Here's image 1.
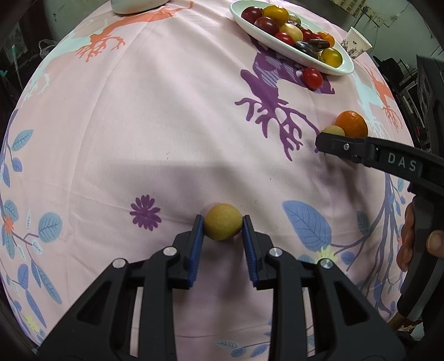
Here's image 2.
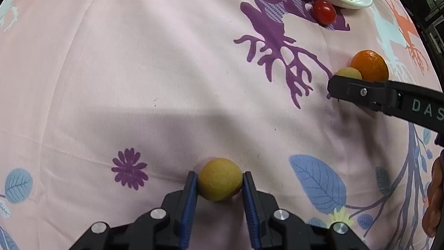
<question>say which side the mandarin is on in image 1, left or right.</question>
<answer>Right.</answer>
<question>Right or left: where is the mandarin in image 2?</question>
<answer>Right.</answer>
